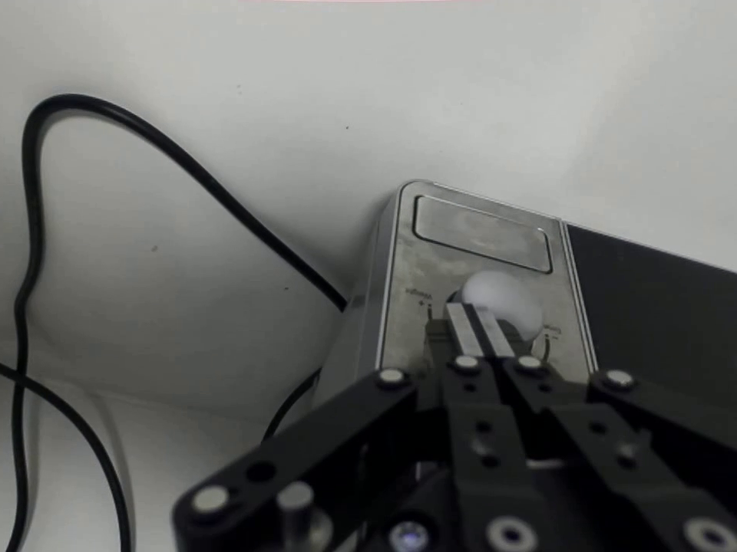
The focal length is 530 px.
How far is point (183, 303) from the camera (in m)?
0.35
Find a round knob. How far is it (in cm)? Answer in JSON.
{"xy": [492, 290], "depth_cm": 18.2}
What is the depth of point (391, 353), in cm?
16.8
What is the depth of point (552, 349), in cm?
18.8
